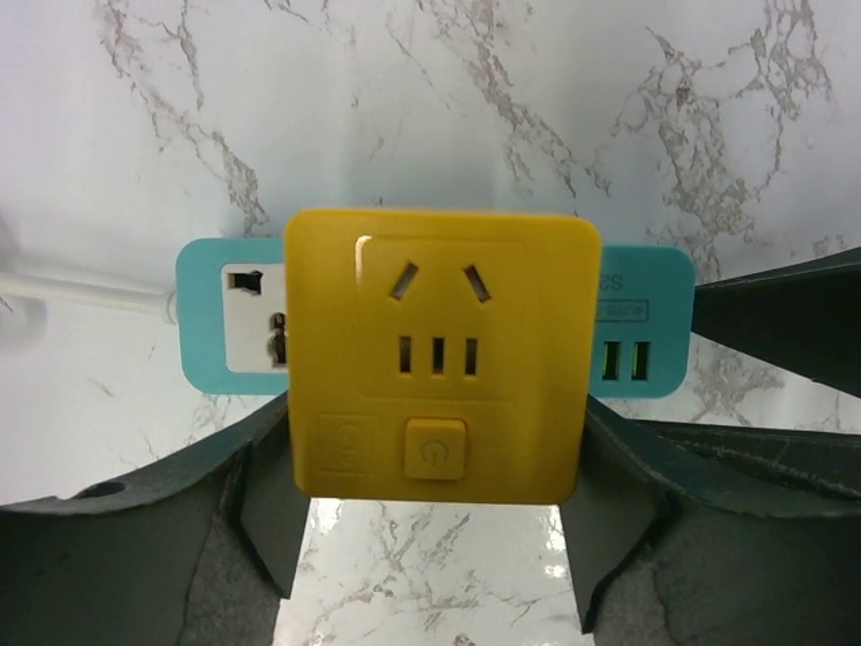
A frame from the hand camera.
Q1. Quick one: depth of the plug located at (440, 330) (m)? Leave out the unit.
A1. 0.099

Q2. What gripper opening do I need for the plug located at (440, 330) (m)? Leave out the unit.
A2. 0.058

